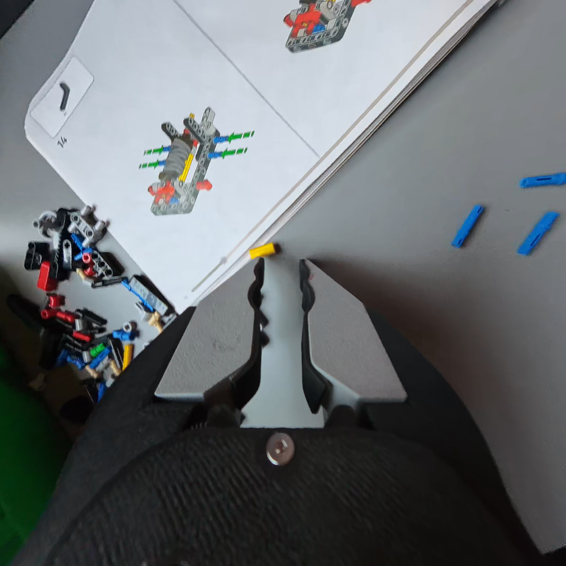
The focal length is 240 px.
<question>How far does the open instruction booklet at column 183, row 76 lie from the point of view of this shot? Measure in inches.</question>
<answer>~6.1 inches</answer>
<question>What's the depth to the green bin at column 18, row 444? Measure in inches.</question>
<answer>~6.8 inches</answer>
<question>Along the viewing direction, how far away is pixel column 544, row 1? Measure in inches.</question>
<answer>~4.7 inches</answer>
